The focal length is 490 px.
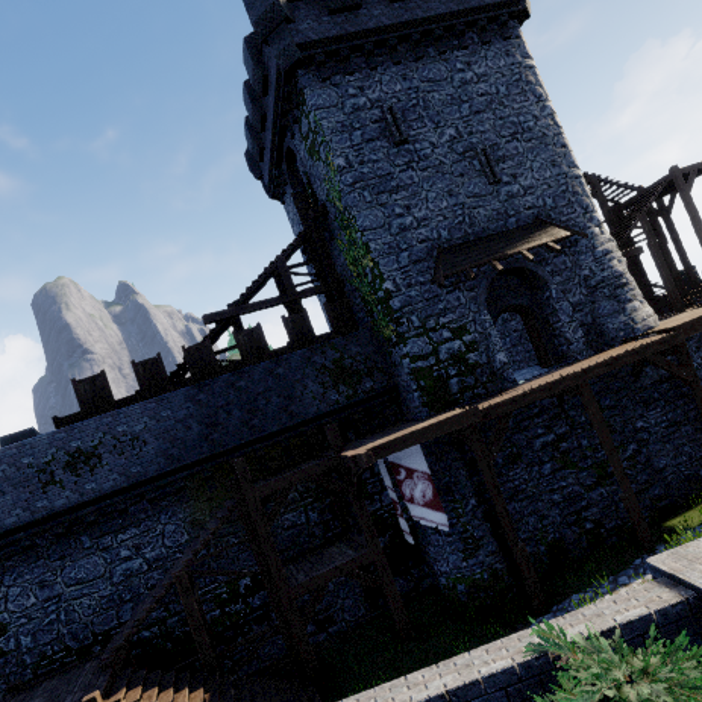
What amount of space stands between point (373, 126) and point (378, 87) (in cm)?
167

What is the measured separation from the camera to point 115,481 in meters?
15.8

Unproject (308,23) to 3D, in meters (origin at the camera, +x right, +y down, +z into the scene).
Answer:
(-1.63, -12.05, 18.51)

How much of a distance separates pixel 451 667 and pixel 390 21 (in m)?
21.3

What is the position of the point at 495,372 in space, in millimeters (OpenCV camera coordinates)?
(5233, 825, 18085)

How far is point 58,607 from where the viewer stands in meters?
14.9

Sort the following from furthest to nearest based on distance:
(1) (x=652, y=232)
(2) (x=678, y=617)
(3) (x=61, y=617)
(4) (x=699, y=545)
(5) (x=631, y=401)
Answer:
(1) (x=652, y=232) > (5) (x=631, y=401) > (3) (x=61, y=617) > (4) (x=699, y=545) > (2) (x=678, y=617)

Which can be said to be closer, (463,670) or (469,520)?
(463,670)

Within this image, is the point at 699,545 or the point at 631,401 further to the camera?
the point at 631,401

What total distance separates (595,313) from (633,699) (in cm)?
1820

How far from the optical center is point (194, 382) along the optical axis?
59.3 ft

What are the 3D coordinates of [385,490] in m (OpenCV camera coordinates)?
(1.32, 5.52, 18.92)

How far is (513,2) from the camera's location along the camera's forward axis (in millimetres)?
20670

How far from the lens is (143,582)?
622 inches

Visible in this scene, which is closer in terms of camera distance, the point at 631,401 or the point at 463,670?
the point at 463,670

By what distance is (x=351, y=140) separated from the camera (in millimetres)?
18566

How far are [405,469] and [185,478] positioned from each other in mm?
8098

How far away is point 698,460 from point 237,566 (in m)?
17.0

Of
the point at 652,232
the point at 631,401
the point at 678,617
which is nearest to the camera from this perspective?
the point at 678,617

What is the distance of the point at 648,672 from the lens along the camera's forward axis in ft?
12.4

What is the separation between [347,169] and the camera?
18330 mm

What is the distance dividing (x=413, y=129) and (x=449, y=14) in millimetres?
4943

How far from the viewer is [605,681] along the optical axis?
3.37 meters
